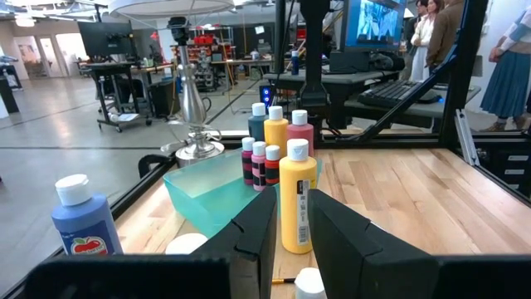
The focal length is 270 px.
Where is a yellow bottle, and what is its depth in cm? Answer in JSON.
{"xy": [297, 164], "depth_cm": 34.5}
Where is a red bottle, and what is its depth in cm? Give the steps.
Pixel: (299, 129)
Opposite edges: (287, 133), (313, 133)
Size in the image = 313 - 287 = 26 px
Physical size ~ 4.6 cm
Distance = focal length * physical size / size in the image = 270 * 4.6 / 26 = 47.8 cm
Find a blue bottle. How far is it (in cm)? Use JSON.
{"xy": [81, 217], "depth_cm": 26.7}
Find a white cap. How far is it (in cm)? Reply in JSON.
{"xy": [72, 189], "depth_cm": 26.5}
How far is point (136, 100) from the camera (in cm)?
346.2
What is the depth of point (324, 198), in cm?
9.4
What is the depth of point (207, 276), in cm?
3.6
